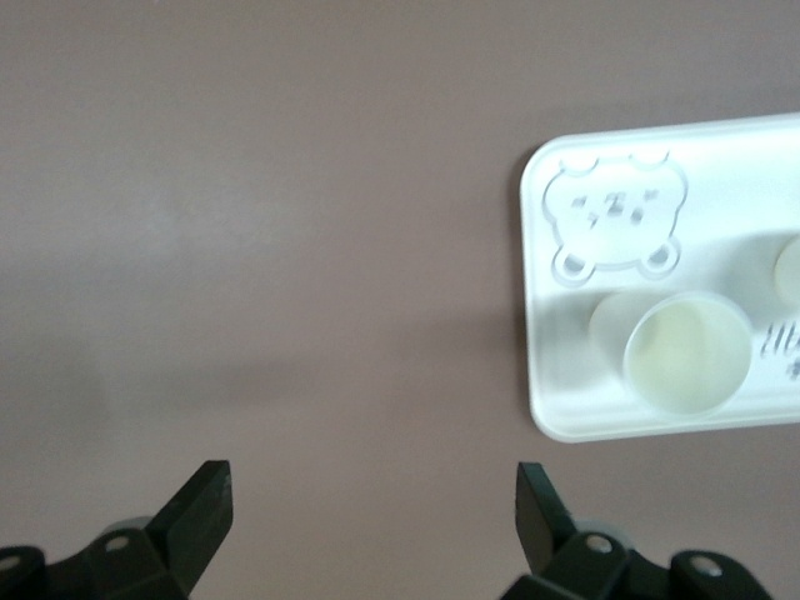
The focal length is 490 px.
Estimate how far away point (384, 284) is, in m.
0.36
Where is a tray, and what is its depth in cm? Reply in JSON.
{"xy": [698, 200], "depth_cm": 34.4}
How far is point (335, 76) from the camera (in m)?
0.33
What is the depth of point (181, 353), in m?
0.37
